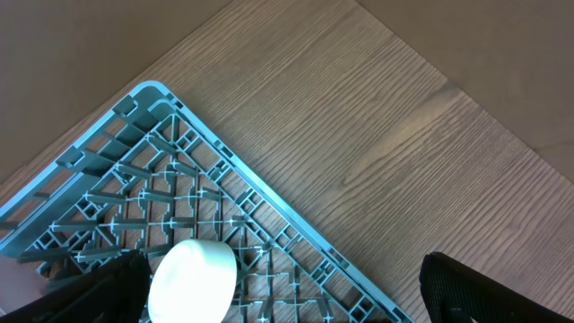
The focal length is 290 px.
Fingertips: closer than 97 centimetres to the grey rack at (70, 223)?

Yes.

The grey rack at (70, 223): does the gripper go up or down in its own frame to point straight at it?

Down.

